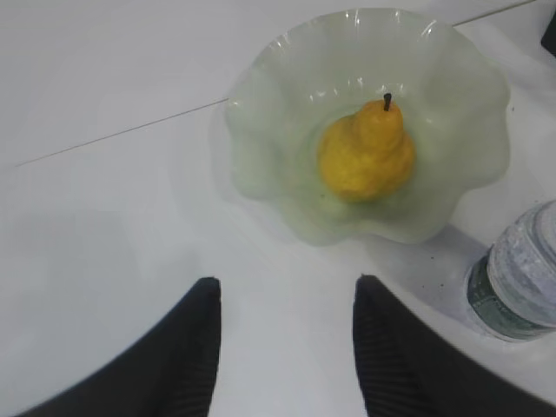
Measured from the camera, the farther of the plate located at x=287, y=114 and the pear located at x=365, y=156 is the plate.
Measured from the camera, the farther of the spot at pixel x=520, y=363 and the spot at pixel x=318, y=112 is the spot at pixel x=318, y=112.
Measured from the camera, the farther of the spot at pixel x=45, y=181 and the spot at pixel x=408, y=175 is the spot at pixel x=45, y=181.
Measured from the camera, the farther of the spot at pixel x=30, y=210 and the spot at pixel x=274, y=373 is the spot at pixel x=30, y=210.
The distance between the lens and the spot at pixel x=219, y=390 is 32.0cm.
In the real scene, the pear located at x=365, y=156 and the plate located at x=287, y=114 are separated by 11.5cm, point to point.
